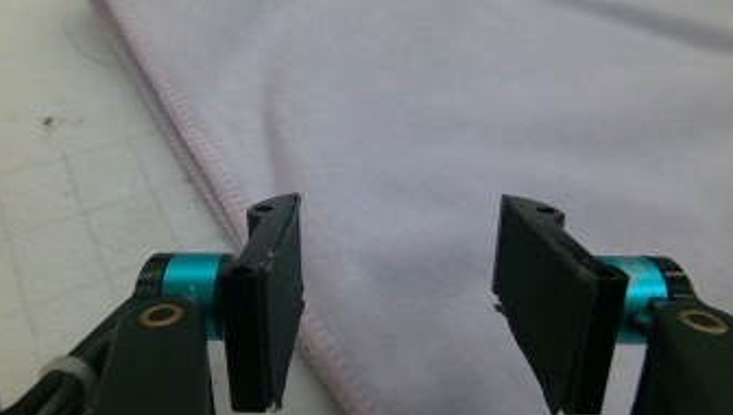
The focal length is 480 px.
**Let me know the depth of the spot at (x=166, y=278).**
Approx. 7.6 cm

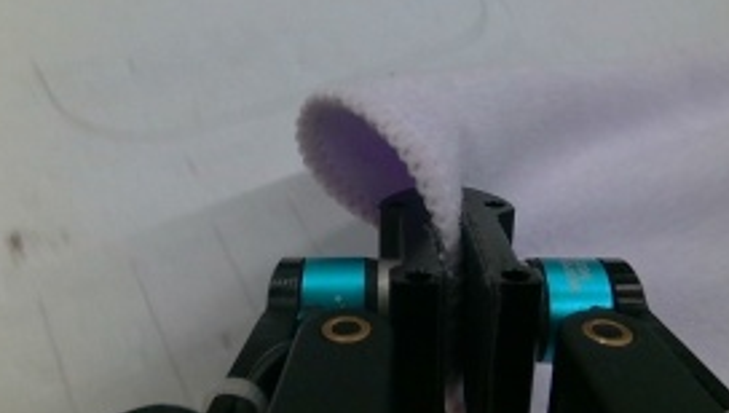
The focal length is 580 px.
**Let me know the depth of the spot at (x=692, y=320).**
Approx. 14.7 cm

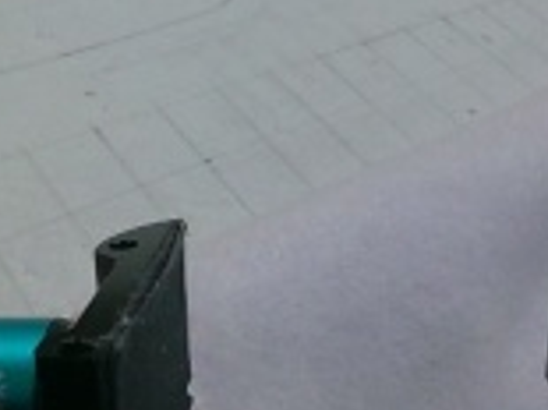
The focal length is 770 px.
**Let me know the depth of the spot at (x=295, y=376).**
Approx. 15.0 cm

